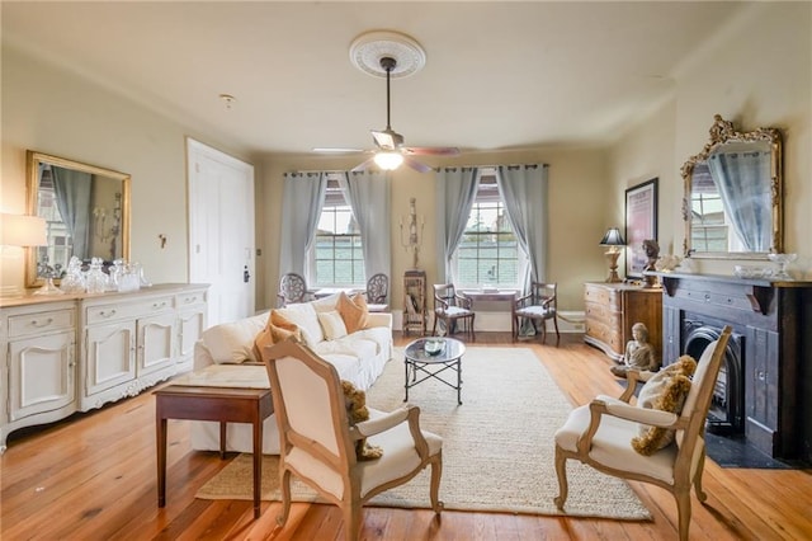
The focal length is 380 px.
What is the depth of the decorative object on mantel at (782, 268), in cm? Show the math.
Opposite edges: (768, 258), (797, 258)
Physical size ≈ 17.6 cm
Size in pixels = 797 − 768 = 29 px
Distance = focal length × physical size / size in pixels = 380 × 17.6 / 29 = 230.6 cm
